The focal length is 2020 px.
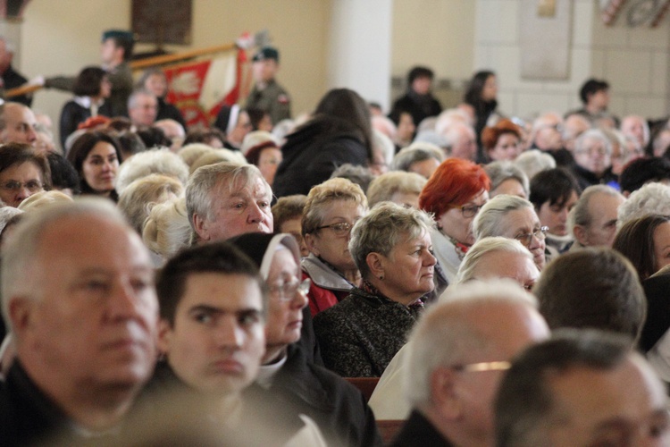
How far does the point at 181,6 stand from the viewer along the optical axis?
2837 cm

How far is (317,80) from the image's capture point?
30.6 metres

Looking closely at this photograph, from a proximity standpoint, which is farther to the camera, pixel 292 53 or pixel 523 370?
pixel 292 53

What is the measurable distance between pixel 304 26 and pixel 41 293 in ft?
88.1

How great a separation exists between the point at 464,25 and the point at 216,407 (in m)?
22.8

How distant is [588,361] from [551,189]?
8.71 meters

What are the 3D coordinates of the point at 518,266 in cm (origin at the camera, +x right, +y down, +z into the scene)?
(65, 15, 718)

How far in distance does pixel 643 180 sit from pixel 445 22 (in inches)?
567

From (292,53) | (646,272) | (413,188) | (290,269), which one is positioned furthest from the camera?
(292,53)

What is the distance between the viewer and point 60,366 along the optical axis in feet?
12.0

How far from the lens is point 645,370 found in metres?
3.49

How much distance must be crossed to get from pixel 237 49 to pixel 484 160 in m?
5.72

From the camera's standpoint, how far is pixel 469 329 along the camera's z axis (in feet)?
13.3

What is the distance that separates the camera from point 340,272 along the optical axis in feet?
28.6

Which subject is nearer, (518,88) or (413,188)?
(413,188)

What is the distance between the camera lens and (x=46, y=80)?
1884cm

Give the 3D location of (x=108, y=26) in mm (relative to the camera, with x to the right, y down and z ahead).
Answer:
(-3119, -2713, 27804)

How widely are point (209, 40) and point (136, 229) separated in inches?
796

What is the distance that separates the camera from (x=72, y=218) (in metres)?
3.78

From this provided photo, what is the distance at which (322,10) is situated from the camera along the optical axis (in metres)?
30.4

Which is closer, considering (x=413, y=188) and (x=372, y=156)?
(x=413, y=188)

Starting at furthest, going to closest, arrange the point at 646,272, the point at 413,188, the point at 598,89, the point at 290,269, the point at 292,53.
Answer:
1. the point at 292,53
2. the point at 598,89
3. the point at 413,188
4. the point at 646,272
5. the point at 290,269

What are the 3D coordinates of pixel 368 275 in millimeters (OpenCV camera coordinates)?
(132, 206, 7950)
